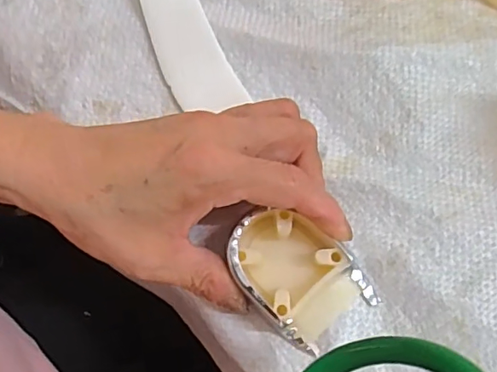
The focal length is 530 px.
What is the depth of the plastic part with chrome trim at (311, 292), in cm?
24.1
